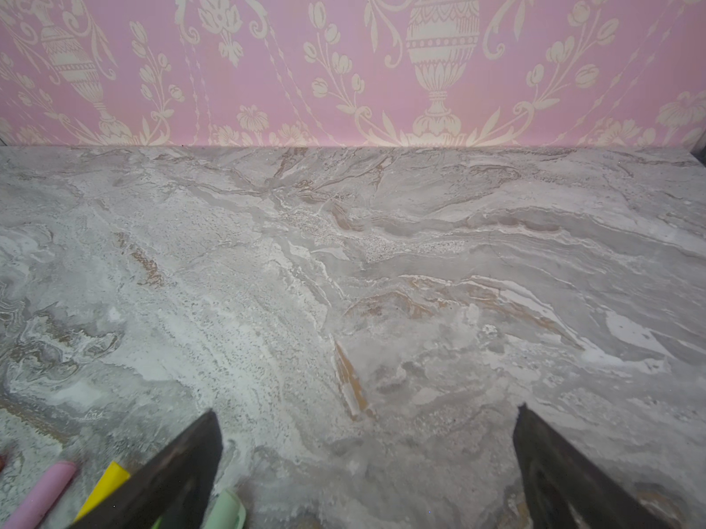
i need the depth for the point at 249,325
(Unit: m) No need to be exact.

0.23 meters

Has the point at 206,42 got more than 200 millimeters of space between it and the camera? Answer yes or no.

yes

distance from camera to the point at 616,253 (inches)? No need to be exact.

9 inches

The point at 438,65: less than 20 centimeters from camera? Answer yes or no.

no

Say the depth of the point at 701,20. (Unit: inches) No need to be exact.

11 inches

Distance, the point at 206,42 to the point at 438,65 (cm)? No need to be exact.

31 centimeters

